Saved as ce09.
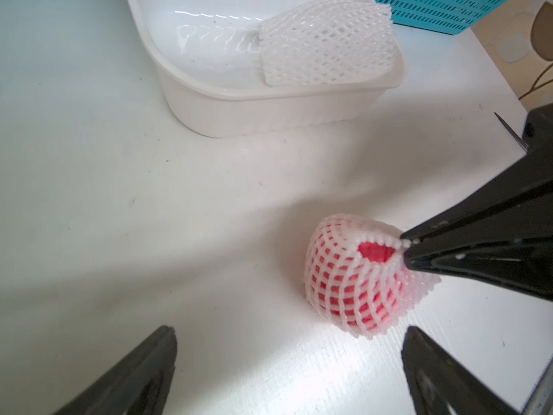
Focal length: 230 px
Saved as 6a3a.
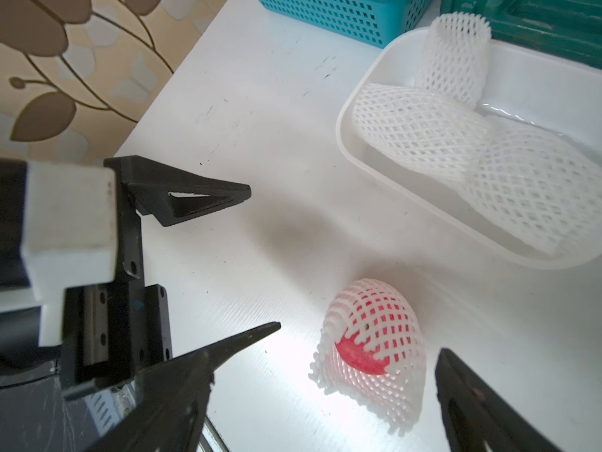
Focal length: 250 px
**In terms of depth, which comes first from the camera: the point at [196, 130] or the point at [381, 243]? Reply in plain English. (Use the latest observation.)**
Looking at the point at [196, 130] and the point at [381, 243], what sits nearer the lens is the point at [381, 243].

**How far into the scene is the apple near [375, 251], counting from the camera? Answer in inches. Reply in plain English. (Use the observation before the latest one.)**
In camera coordinates, the apple near [375, 251] has a depth of 5.7 in.

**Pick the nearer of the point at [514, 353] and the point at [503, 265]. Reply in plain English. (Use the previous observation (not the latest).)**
Between the point at [514, 353] and the point at [503, 265], the lens is nearest to the point at [503, 265].

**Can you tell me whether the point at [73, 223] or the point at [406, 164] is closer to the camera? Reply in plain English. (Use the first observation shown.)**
Out of the point at [73, 223] and the point at [406, 164], closest to the camera is the point at [73, 223].

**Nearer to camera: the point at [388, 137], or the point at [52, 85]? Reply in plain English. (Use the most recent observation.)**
Looking at the point at [388, 137] and the point at [52, 85], the camera sits closer to the point at [388, 137].

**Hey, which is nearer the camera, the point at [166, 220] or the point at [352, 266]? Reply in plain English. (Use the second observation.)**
Between the point at [166, 220] and the point at [352, 266], the one that comes first in depth is the point at [166, 220].

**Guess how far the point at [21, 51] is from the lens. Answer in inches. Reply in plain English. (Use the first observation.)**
Relative to the camera, the point at [21, 51] sits at a depth of 7.1 in.

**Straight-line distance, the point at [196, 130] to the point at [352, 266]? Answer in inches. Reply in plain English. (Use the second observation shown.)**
A string stretched from the point at [196, 130] to the point at [352, 266] would measure 13.9 in.

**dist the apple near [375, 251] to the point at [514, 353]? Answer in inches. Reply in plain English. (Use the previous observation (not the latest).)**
Going straight from the apple near [375, 251] to the point at [514, 353] covers 9.6 in.

